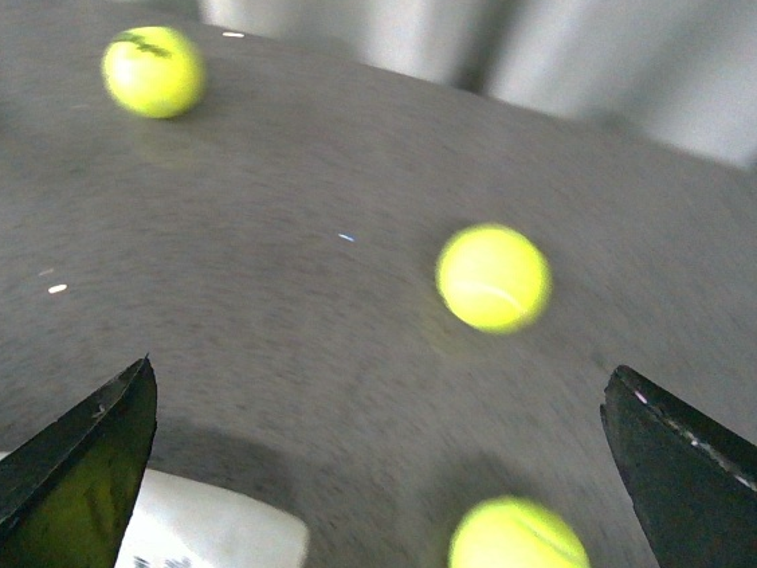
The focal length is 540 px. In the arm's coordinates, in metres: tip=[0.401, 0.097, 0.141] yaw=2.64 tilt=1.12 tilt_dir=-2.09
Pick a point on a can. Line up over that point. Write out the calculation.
Can: pixel (214, 533)
Where the gripper would land: (322, 534)
Gap right in the image ≈ -0.052 m
Gap up in the image ≈ -0.008 m
Image right, in the arm's axes = (cos(yaw), sin(yaw)) = (cos(2.64), sin(2.64)) = (-0.877, 0.481)
Image up, in the arm's axes = (-sin(yaw), cos(yaw)) = (-0.481, -0.877)
Move = gap right · image right + gap up · image up = -0.052 · (-0.877, 0.481) + (-0.008) · (-0.481, -0.877) = (0.049, -0.018) m
New position = tip + move = (0.401, 0.097) + (0.049, -0.018) = (0.450, 0.079) m
Distance to move = √(0.049² + (-0.018)²) = 0.052 m
Lined up before the move (within 0.02 m)? 0.052 ≥ 0.02, so no
